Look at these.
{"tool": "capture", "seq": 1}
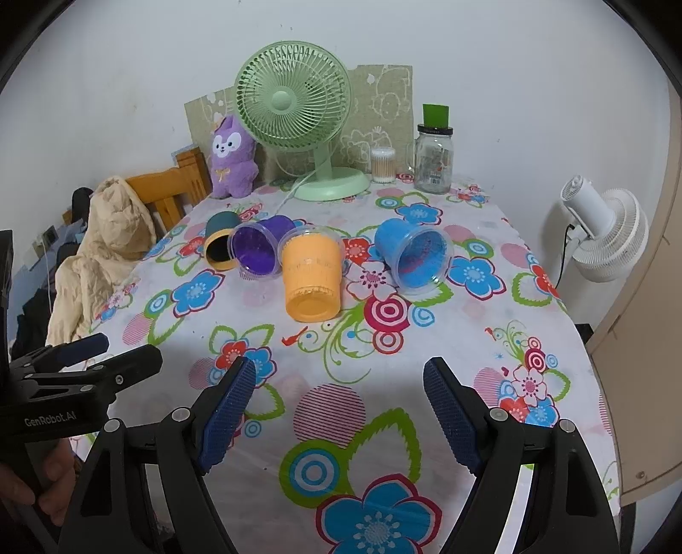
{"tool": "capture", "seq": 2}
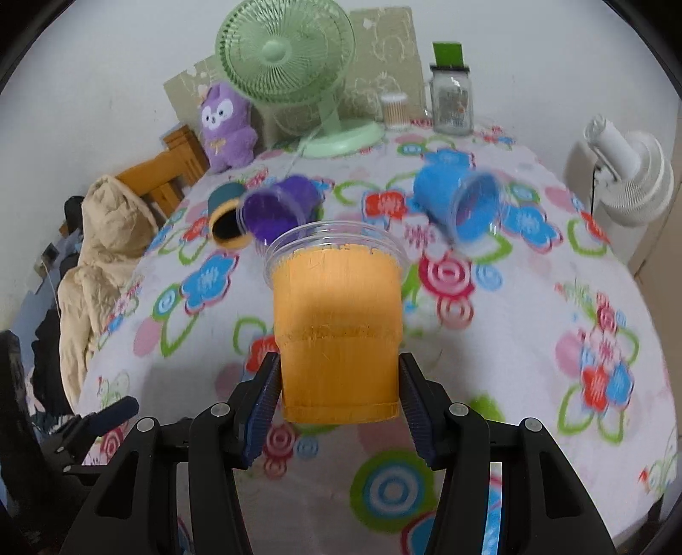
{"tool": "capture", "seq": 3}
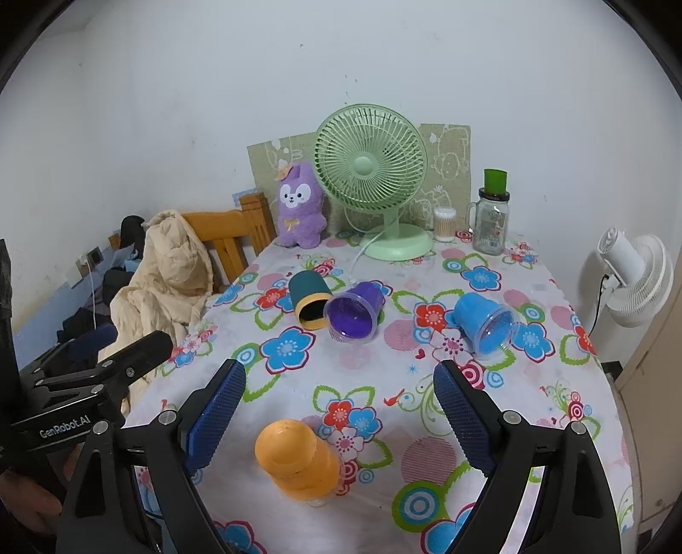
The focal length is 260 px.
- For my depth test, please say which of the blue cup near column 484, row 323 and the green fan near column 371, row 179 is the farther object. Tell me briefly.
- I'd go with the green fan.
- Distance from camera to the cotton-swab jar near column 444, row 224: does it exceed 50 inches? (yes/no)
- No.
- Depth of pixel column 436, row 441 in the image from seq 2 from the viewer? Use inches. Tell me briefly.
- Roughly 2.6 inches from the viewpoint.
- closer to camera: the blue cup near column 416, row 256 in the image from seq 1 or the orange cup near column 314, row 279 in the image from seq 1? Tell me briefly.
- Pretty sure it's the orange cup.
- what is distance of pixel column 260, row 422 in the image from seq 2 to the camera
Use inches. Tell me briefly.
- I'd estimate 3.1 inches.
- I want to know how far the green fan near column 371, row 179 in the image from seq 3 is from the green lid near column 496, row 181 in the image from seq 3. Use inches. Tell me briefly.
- 10.7 inches or so.
